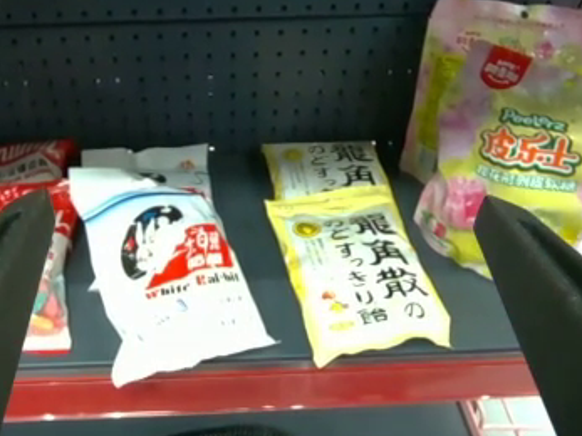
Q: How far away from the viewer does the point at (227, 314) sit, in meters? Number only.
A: 0.447
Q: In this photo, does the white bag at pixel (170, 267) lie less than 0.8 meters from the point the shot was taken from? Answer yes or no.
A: Yes.
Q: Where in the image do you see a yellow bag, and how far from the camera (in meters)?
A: (353, 267), 0.510 meters
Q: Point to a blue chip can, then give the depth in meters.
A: Not in the image.
